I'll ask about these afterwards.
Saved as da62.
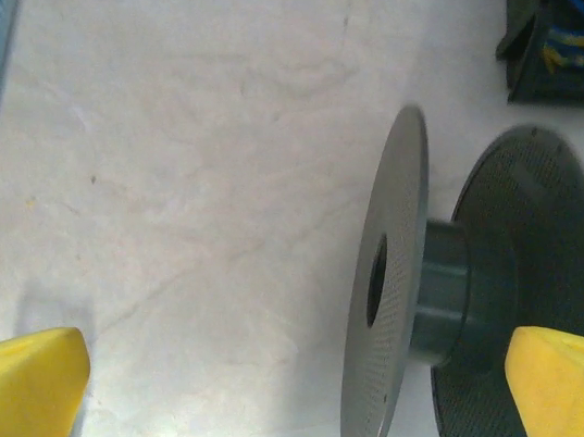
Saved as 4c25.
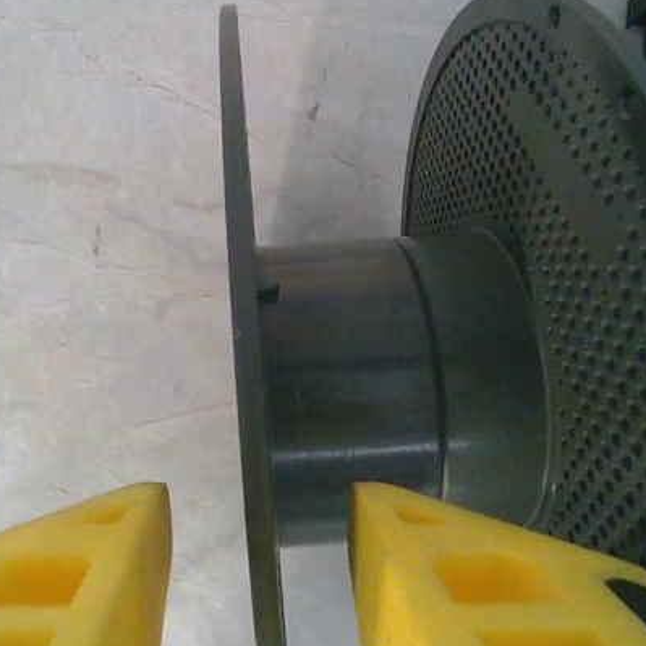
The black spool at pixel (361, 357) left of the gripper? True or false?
False
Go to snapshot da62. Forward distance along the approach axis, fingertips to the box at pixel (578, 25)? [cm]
33.0
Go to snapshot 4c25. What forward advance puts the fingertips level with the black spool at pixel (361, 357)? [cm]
4.8
